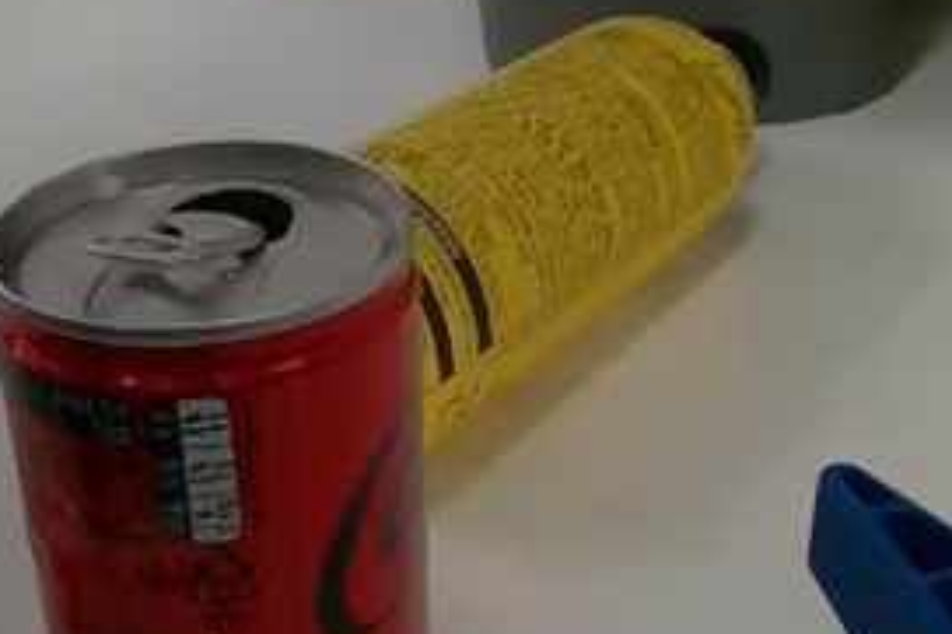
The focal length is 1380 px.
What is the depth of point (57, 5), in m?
0.641
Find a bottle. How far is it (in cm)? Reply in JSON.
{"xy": [558, 208], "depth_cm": 29.3}
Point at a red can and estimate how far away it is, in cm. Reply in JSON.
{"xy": [222, 558], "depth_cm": 15.2}
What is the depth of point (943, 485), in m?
0.274
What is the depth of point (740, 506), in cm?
27.2
